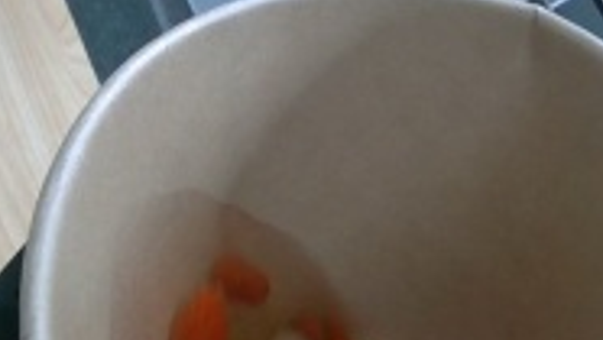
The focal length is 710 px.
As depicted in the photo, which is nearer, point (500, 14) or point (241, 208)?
point (500, 14)

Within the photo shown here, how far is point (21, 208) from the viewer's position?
402mm

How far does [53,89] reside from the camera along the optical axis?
0.47 meters

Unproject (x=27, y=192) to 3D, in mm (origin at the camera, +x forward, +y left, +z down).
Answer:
(411, 160, 13)

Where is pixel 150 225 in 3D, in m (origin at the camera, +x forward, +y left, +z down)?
(0.093, 0.020, 0.007)

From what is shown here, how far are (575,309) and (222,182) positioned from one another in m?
0.05

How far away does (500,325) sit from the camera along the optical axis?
121 millimetres

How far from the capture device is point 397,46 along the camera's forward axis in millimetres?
101

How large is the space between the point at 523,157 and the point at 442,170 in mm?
16

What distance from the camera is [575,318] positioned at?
0.10 meters

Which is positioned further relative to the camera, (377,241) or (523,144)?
(377,241)

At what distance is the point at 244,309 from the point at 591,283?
5.8 centimetres

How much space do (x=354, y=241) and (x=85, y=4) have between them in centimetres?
155.8

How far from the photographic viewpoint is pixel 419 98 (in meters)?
0.11

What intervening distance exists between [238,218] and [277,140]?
0.051ft

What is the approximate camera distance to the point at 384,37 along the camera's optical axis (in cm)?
10.0

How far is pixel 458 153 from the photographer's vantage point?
111 millimetres

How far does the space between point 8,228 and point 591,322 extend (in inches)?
14.06

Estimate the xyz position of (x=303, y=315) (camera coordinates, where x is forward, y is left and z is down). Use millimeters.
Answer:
(136, 0, 28)

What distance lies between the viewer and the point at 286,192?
0.12 m
